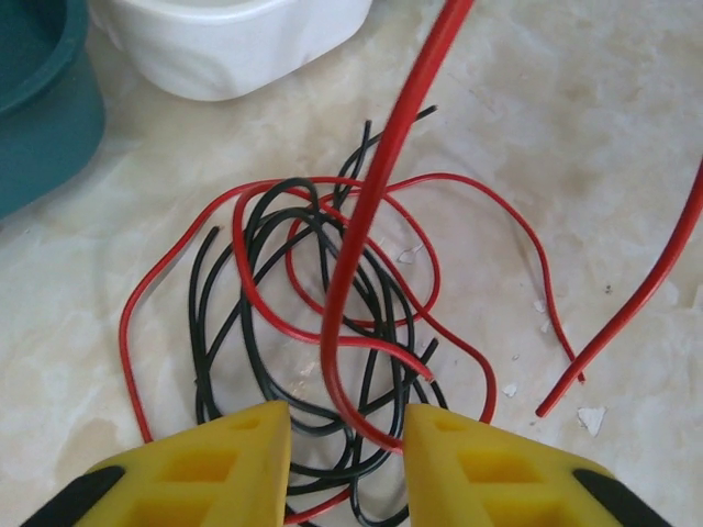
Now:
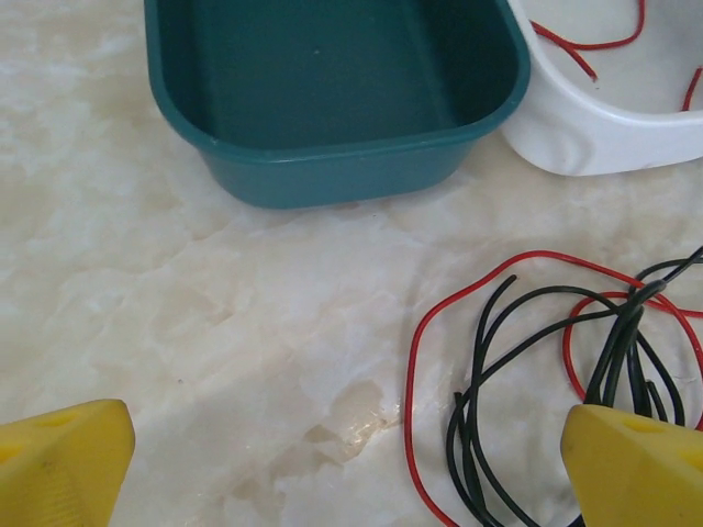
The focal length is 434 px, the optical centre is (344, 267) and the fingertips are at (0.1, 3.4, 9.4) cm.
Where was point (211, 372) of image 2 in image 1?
out of view
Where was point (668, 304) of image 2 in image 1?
[374, 188]
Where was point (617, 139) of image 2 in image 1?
[243, 42]
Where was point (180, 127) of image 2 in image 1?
out of view
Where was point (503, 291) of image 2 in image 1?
[207, 249]
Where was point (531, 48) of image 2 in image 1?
out of view
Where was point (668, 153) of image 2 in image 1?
[312, 39]
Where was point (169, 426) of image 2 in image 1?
out of view
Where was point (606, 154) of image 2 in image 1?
[243, 62]
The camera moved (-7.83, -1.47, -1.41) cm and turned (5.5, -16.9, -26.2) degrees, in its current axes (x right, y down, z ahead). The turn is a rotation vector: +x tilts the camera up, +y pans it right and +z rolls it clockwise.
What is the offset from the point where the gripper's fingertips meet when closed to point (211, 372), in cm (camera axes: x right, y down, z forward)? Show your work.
Match in image 1: out of view, so can't triangulate
Depth ≈ 19.6 cm
Right of the camera = (x − centre x) × depth ÷ focal length = (211 − 344) × 19.6 ÷ 434 = -6.0 cm
Down from the camera = (y − centre y) × depth ÷ focal length = (372 − 267) × 19.6 ÷ 434 = 4.7 cm
Offset = (right, down, depth) − fingertips = (-6.0, 4.7, 19.6) − (0.1, 3.4, 9.4) = (-6.1, 1.3, 10.2) cm
If I closed now, would that point be between the fingertips? no
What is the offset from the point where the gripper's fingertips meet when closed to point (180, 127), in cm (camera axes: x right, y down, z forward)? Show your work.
Match in image 1: out of view, so can't triangulate
Depth ≈ 16.3 cm
Right of the camera = (x − centre x) × depth ÷ focal length = (180 − 344) × 16.3 ÷ 434 = -6.2 cm
Down from the camera = (y − centre y) × depth ÷ focal length = (127 − 267) × 16.3 ÷ 434 = -5.3 cm
Offset = (right, down, depth) − fingertips = (-6.2, -5.3, 16.3) − (0.1, 3.4, 9.4) = (-6.3, -8.7, 6.9) cm
If I closed now, would that point be between the fingertips? no
